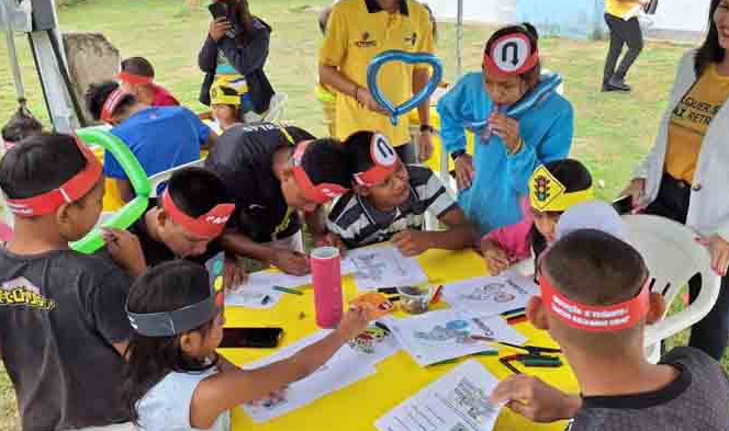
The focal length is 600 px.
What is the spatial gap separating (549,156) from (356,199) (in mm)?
831

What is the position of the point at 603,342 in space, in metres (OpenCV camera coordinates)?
(0.45, 0.24, 1.12)

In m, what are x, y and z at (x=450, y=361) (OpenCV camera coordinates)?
(0.24, 0.41, 1.67)

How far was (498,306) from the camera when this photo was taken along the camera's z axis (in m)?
1.95

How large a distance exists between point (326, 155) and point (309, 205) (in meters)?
0.30

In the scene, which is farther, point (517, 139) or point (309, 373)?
point (517, 139)

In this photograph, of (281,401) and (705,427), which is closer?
(705,427)

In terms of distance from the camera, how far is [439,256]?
93.0 inches

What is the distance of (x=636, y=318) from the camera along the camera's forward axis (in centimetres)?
111

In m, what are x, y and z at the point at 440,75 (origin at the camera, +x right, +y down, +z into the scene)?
(0.43, -0.78, 3.29)

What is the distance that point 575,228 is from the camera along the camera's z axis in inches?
52.7

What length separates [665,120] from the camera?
7.82 ft

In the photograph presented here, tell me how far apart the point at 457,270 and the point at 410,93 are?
5.05 feet

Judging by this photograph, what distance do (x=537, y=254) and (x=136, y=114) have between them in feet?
7.78

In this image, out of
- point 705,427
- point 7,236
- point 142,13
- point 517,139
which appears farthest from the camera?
point 142,13

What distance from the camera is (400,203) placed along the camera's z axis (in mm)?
2563

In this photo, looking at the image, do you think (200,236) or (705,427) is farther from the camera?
(200,236)

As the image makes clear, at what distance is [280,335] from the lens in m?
1.86

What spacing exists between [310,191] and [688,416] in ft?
4.78

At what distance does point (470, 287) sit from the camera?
2.09 metres

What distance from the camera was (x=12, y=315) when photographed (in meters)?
1.67

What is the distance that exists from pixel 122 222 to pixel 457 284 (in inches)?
46.6

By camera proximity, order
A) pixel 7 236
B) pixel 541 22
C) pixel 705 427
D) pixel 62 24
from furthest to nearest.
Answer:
pixel 62 24 > pixel 541 22 > pixel 7 236 > pixel 705 427
